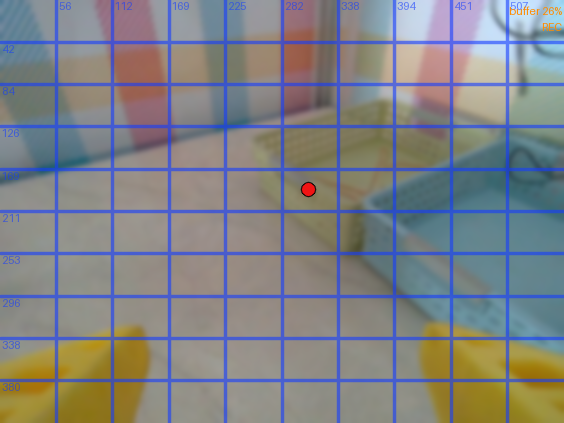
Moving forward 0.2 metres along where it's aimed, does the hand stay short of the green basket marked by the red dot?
Yes.
